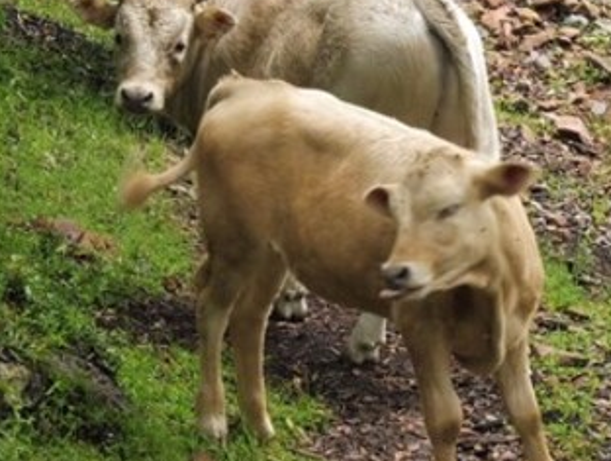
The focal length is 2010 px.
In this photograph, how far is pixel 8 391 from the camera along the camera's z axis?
8.87m

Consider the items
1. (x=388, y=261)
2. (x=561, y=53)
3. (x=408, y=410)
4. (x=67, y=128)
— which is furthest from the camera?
(x=561, y=53)

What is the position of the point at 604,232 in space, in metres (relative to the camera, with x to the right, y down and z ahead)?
(2.12, 0.01, 14.36)

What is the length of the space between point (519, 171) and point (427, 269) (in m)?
0.57

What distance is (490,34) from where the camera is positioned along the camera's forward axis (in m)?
17.7

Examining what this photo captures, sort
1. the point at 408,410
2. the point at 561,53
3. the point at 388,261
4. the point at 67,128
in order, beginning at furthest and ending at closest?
the point at 561,53 > the point at 67,128 > the point at 408,410 > the point at 388,261

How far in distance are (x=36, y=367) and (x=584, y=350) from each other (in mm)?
3510

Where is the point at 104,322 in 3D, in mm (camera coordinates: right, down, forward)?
(-1062, 486, 10636)

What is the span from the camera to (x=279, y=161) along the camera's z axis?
9.22 m

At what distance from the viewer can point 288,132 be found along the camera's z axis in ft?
30.5

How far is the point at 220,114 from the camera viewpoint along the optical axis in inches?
376

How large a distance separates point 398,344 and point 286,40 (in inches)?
74.1

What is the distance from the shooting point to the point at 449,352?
29.2ft

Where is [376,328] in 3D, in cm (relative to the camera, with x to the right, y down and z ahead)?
(39, 53, 1093)

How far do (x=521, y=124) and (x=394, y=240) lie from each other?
7503 millimetres

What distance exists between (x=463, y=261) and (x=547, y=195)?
6535mm

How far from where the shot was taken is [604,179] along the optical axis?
15.5m

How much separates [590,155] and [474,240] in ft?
25.3

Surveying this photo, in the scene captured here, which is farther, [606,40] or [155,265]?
[606,40]

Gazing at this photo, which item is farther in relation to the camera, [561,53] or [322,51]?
[561,53]

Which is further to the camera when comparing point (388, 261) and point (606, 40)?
point (606, 40)

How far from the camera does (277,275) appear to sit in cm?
960

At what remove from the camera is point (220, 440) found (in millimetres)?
9500
